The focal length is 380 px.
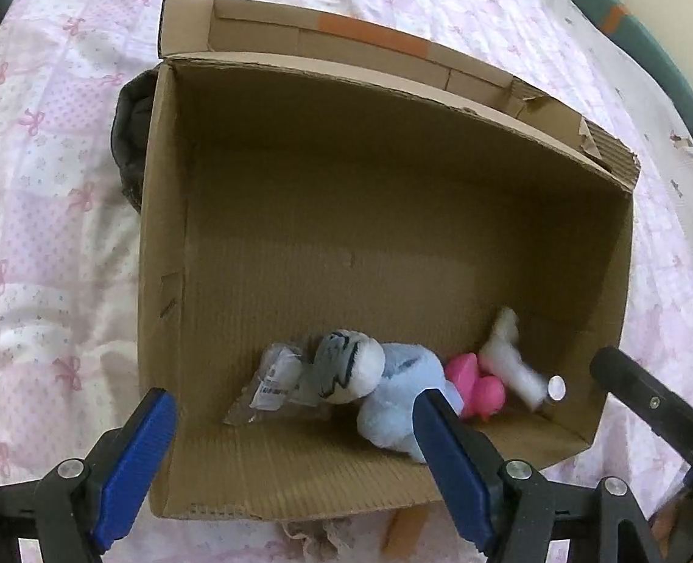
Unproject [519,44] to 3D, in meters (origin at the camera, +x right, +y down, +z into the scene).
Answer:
(0.325, -0.417, 0.520)

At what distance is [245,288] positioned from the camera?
221 millimetres

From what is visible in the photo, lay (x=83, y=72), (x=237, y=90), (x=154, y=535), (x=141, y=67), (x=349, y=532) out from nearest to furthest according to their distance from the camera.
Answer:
(x=237, y=90) < (x=154, y=535) < (x=349, y=532) < (x=83, y=72) < (x=141, y=67)

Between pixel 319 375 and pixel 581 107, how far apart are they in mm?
625

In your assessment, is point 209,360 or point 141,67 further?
point 141,67

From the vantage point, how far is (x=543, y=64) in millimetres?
521

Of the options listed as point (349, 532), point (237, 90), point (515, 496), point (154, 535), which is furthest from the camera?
point (349, 532)

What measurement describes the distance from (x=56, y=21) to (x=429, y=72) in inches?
14.24

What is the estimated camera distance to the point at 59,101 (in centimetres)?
21.8

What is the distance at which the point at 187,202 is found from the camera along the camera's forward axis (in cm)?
20.4

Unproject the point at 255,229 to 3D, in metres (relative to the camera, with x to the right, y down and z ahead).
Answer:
(-0.055, -0.032, 0.221)

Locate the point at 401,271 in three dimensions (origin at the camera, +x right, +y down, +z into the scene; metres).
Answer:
(0.038, -0.007, 0.254)

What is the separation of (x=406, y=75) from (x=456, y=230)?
0.485 feet

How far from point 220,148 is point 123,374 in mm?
153

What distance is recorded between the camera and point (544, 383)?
26.6cm

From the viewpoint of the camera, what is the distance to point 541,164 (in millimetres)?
190

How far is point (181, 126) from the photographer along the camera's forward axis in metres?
0.148

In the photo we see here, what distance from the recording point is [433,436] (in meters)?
0.099

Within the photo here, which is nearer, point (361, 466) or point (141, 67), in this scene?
point (361, 466)

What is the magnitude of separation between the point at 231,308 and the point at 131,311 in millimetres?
69

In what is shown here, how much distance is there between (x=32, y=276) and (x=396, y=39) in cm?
33.8

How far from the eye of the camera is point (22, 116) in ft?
0.645

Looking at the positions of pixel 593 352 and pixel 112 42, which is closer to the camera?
pixel 593 352
